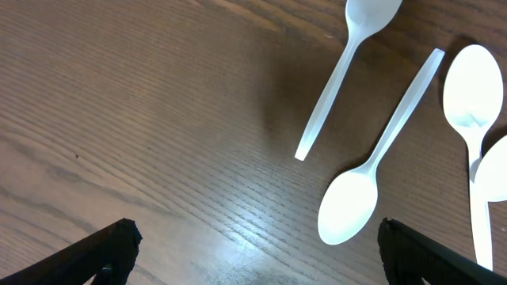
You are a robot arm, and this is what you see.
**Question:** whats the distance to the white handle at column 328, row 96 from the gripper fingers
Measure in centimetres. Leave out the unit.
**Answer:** 14.5

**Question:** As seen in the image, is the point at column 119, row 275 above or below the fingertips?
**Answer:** below

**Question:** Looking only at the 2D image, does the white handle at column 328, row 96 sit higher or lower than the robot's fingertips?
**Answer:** higher

